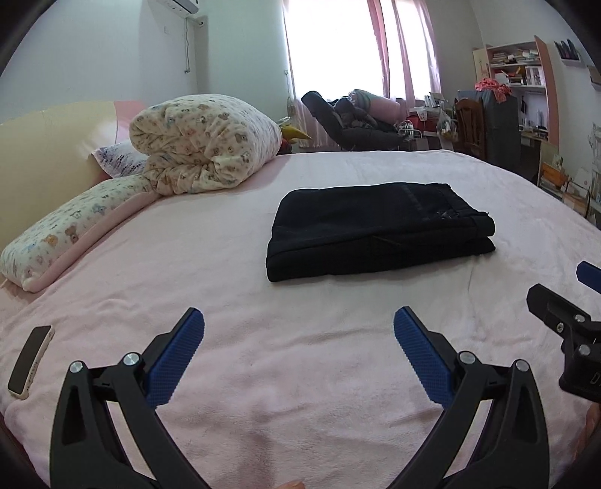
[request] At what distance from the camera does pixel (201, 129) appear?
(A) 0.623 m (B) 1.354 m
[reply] (A) 0.623 m
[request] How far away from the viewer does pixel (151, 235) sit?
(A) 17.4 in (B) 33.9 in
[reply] (A) 17.4 in
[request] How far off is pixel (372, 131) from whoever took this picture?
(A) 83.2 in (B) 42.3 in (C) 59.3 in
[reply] (C) 59.3 in
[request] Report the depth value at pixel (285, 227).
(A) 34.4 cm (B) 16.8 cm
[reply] (A) 34.4 cm
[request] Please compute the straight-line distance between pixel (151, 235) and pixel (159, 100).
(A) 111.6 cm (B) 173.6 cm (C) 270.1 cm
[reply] (B) 173.6 cm
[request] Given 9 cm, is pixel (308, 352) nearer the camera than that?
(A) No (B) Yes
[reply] (A) No
